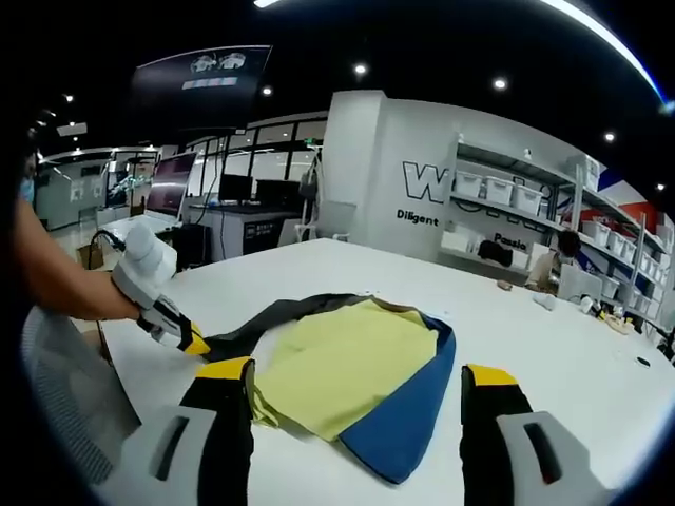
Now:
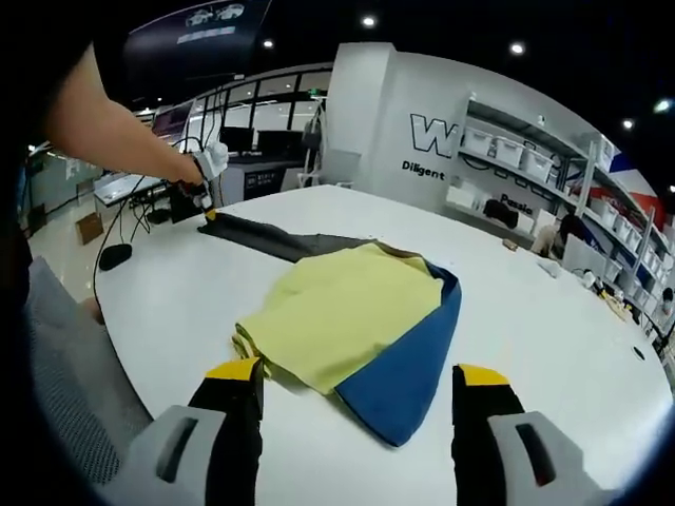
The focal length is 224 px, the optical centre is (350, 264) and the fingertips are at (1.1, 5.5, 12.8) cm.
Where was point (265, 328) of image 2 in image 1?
[273, 383]
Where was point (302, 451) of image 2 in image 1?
[308, 489]
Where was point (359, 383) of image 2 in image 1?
[361, 430]
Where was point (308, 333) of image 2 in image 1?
[312, 387]
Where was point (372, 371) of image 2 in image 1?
[373, 419]
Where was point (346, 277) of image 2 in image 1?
[346, 335]
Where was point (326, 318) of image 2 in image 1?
[328, 374]
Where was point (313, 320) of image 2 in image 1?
[317, 376]
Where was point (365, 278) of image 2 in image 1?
[364, 335]
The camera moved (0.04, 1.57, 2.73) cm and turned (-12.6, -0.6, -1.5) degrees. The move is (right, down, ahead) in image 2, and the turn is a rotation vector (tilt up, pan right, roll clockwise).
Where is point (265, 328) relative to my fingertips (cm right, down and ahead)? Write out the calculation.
Match in image 1: (273, 383)
Lens distortion: too large to triangulate
Depth by eye ≈ 22.6 cm
Right of the camera ≈ -9.4 cm
Down from the camera ≈ 7.0 cm
From the fingertips = (right, down, depth) - fingertips = (-9.4, 7.0, 22.6) - (1.1, 5.5, 12.8) = (-10.5, 1.5, 9.8) cm
If I closed now, would that point be between the fingertips? no
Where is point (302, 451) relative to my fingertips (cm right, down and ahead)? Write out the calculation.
Match in image 1: (308, 489)
Lens distortion: too large to triangulate
Depth by eye ≈ 14.0 cm
Right of the camera ≈ -4.2 cm
Down from the camera ≈ 16.4 cm
From the fingertips = (right, down, depth) - fingertips = (-4.2, 16.4, 14.0) - (1.1, 5.5, 12.8) = (-5.3, 10.9, 1.2) cm
If I closed now, would that point be between the fingertips? no
